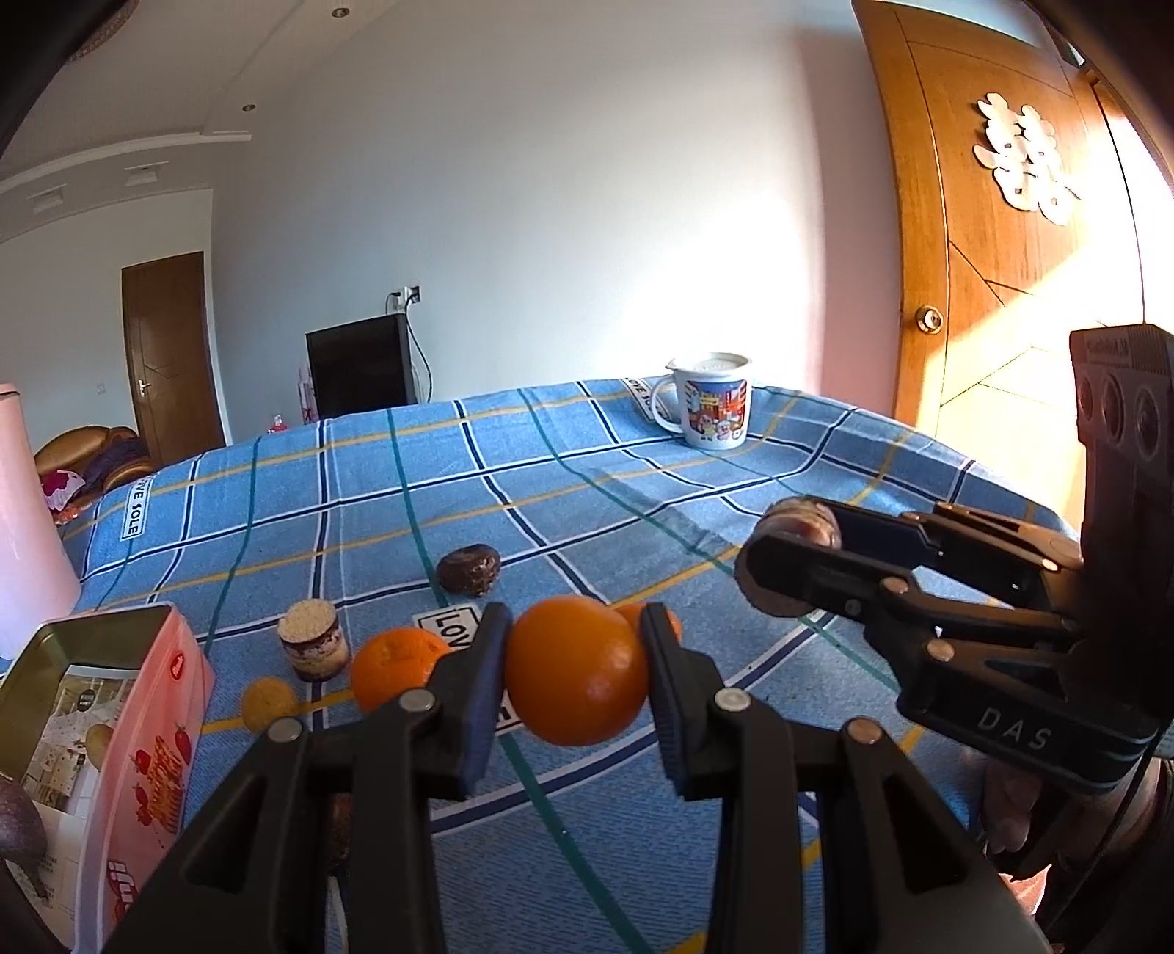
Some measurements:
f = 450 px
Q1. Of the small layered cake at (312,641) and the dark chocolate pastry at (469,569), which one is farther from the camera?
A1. The dark chocolate pastry, by depth.

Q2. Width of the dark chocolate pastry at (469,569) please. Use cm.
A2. Close to 3.7cm.

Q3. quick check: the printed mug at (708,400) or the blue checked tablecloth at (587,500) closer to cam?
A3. Should be the blue checked tablecloth.

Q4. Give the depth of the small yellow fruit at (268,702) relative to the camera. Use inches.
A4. It's about 5.7in away.

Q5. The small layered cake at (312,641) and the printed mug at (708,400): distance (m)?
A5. Best guess: 0.427m.

